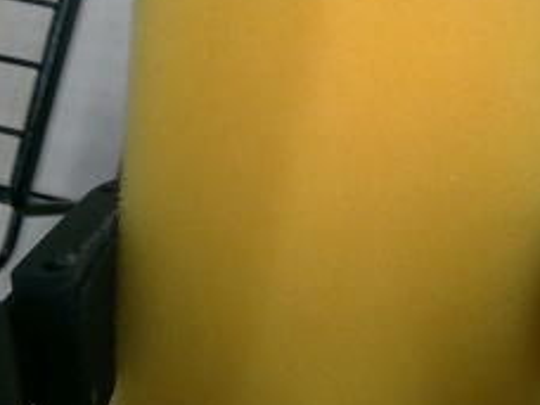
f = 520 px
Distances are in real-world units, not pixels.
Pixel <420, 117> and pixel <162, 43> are 0.04m apart.
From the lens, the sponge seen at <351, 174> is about 0.07m away.
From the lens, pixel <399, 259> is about 0.07m away.
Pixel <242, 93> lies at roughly 0.07m from the camera.
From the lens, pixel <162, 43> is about 0.07m away.
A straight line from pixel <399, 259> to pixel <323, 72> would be 0.03m long.
